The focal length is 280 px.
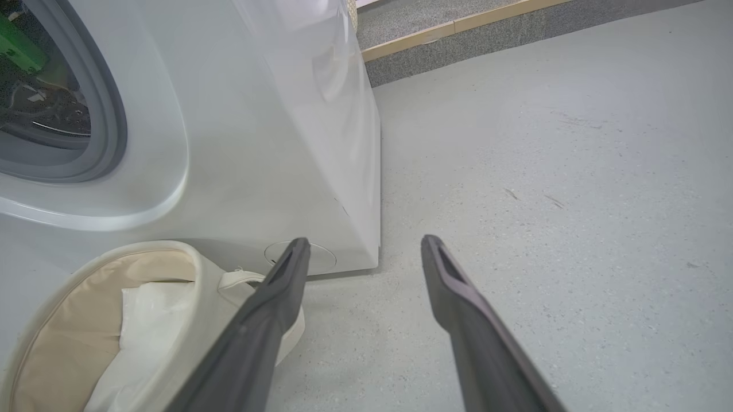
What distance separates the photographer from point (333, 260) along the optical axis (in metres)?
0.443

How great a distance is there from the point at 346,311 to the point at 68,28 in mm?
455

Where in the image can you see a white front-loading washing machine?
[257, 143]

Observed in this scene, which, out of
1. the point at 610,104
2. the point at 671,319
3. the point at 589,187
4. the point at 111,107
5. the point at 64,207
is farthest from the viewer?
the point at 610,104

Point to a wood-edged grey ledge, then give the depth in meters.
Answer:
[458, 42], 0.814 meters

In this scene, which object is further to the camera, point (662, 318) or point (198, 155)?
point (662, 318)

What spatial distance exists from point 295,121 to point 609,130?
24.11 inches

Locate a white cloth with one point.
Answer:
(145,321)

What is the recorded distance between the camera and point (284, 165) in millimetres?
286

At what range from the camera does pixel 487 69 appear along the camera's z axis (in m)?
0.794

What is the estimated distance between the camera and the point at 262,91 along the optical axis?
224 mm

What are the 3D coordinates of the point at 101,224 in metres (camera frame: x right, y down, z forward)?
(-0.393, 0.027, 0.402)

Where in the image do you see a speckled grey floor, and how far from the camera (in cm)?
(544,171), 52.4 cm

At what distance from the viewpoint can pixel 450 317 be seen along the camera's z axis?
3.15 inches

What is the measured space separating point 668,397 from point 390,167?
0.549 meters

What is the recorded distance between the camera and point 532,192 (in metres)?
0.504

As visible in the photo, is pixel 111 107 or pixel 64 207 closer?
pixel 111 107

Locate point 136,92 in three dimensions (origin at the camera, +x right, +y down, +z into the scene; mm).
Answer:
(-205, -102, 243)

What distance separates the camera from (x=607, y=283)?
378mm

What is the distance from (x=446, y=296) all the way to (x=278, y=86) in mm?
216

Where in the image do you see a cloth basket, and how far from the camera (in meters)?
(209, 303), 0.317 meters

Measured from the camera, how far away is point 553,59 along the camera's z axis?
0.732 meters
